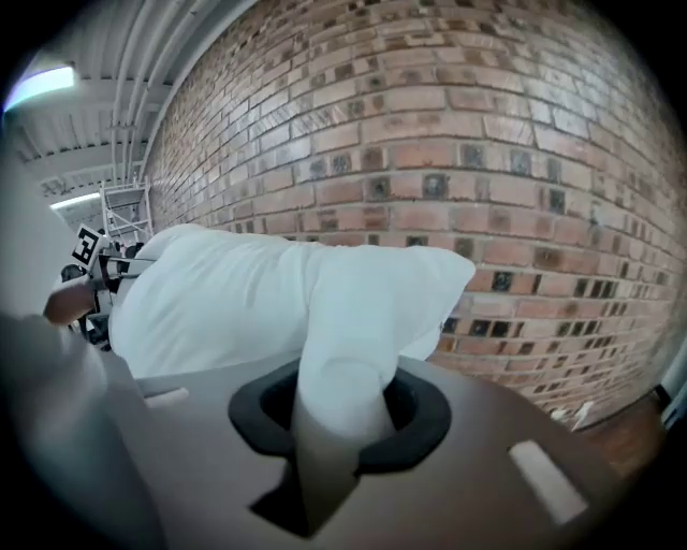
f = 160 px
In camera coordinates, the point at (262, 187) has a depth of 42.1cm.
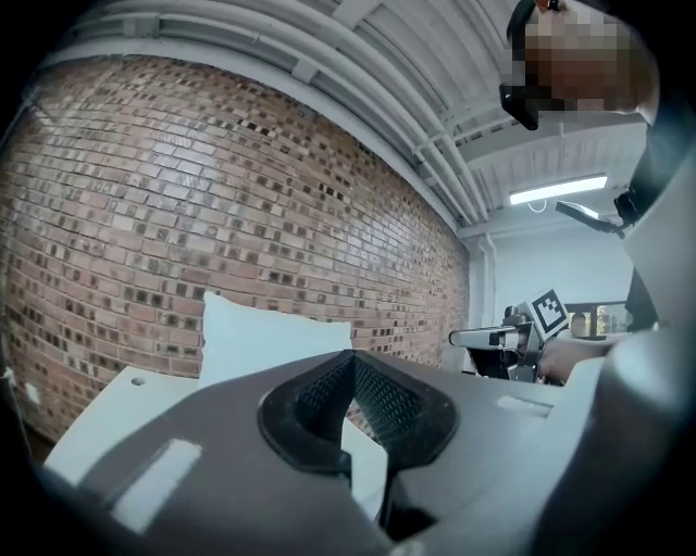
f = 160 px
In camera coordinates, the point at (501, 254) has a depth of 223.3cm.
